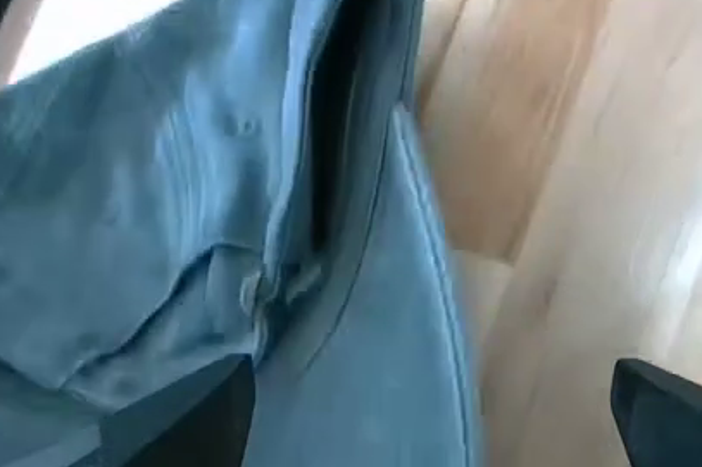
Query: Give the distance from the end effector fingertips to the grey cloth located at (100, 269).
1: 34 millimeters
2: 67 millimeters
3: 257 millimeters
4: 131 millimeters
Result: 4: 131 millimeters
